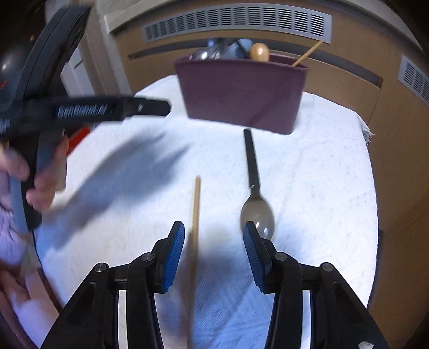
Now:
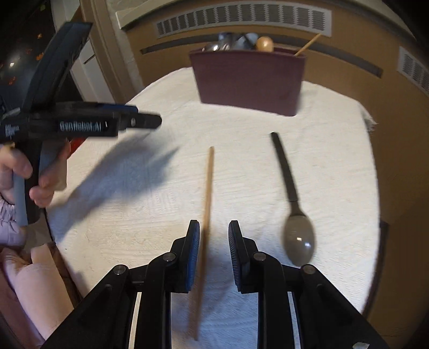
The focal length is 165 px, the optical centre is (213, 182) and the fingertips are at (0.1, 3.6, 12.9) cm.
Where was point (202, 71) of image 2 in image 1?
[189, 82]
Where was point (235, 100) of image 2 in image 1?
[225, 116]
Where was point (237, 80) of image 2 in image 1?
[228, 93]
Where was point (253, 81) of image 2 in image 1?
[246, 94]
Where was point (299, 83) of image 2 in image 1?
[298, 98]
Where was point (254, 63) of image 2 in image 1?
[247, 73]
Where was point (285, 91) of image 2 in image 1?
[282, 106]
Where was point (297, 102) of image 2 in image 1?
[294, 118]
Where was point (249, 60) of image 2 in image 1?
[243, 70]
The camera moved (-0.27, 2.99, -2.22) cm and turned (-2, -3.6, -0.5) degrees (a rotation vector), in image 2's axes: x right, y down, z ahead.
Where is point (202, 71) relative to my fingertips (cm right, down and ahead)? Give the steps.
Same point in image 1: (189, 82)
Lens distortion: too large to triangulate
Estimated depth ≈ 22.7 cm
Right of the camera ≈ -1.8 cm
Down from the camera ≈ -18.3 cm
Offset = (right, down, depth) − fingertips = (-1.8, -18.3, 22.7) − (0.1, 3.6, 12.9) = (-1.9, -21.9, 9.8) cm
Would the fingertips close on that exact spot? no
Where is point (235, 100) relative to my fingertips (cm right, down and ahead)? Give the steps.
Same point in image 1: (225, 116)
Lens distortion: small
Corrected for the turn = (225, 116) rotated by (2, 3.6, 0.5) degrees = (236, 109)
Shift in y = 109 − 100 = 9 px, too small to triangulate
Estimated depth ≈ 25.3 cm
Right of the camera ≈ 3.6 cm
Down from the camera ≈ -13.7 cm
Offset = (right, down, depth) − fingertips = (3.6, -13.7, 25.3) − (0.1, 3.6, 12.9) = (3.5, -17.3, 12.4) cm
Would the fingertips close on that exact spot? no
